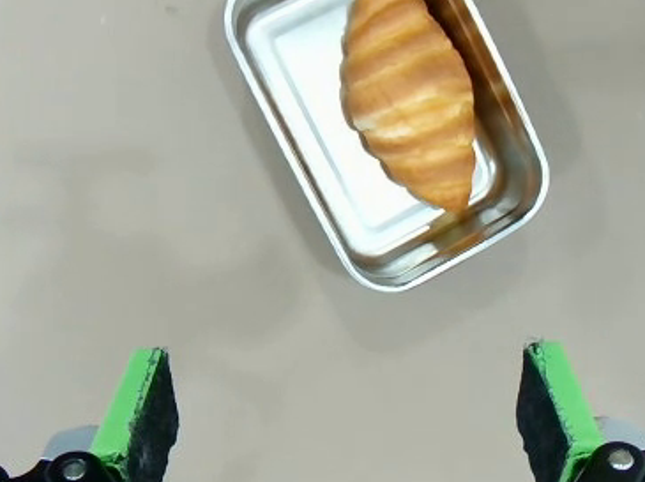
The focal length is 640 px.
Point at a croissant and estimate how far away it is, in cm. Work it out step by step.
Pixel: (407, 87)
Edge pixels: (344, 94), (471, 86)
Size in the image = √((471 - 344)² + (94 - 86)²) = 127 px
Real size ≈ 7.0 cm
Distance = focal length × real size / size in the image = 640 × 7.0 / 127 = 35.3 cm
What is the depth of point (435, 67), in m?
0.34
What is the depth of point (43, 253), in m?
0.36
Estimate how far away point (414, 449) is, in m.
0.40
